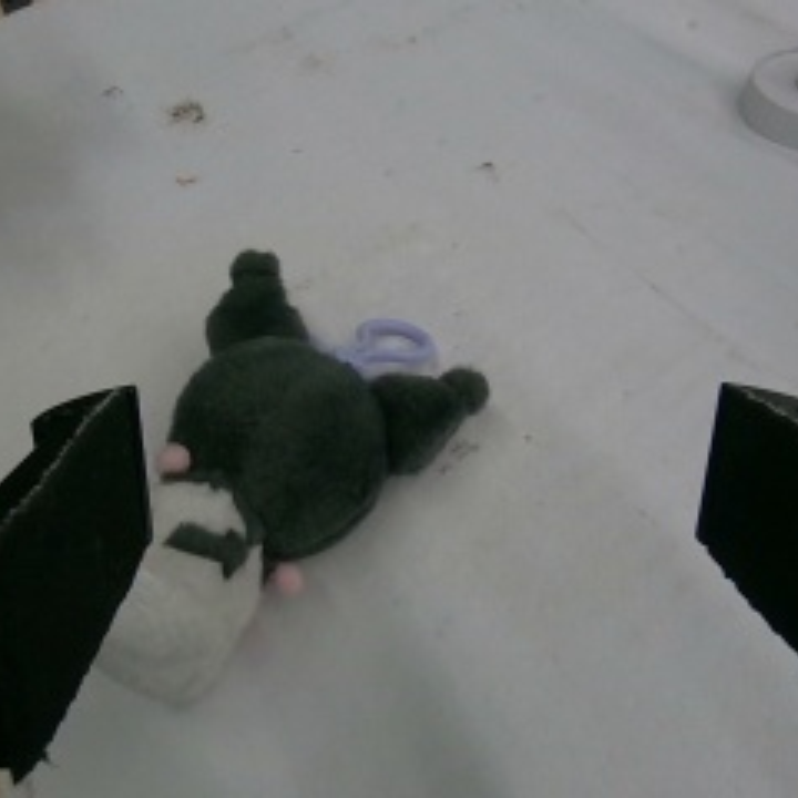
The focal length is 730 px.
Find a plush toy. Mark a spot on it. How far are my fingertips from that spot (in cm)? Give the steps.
Where the fingertips would meet: at (405, 440), depth ≈ 11.2 cm
Plush toy: at (294, 437), depth ≈ 18.6 cm
Forward = object depth - fingertip depth = 18.6 - 11.2 = 7.4 cm
Right of the fingertips ≈ -2.3 cm
Down from the fingertips ≈ 0.4 cm
Straight-line distance = √(forward² + right² + down²) = √(7.4² + (-2.3)² + 0.4²) = 7.8 cm
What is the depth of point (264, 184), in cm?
32.4
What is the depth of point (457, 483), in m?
0.227
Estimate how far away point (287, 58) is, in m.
0.385
